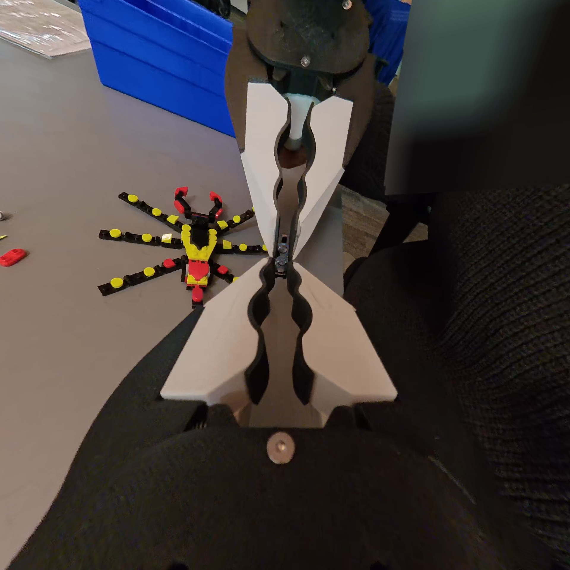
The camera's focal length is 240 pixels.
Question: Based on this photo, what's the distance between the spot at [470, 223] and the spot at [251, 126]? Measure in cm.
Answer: About 16.8 centimetres

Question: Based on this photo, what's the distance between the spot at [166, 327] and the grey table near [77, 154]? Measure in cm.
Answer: About 22.5 centimetres

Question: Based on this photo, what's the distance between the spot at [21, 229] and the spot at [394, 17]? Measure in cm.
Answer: About 253.6 centimetres

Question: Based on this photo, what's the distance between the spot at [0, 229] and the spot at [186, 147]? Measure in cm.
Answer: About 23.0 centimetres

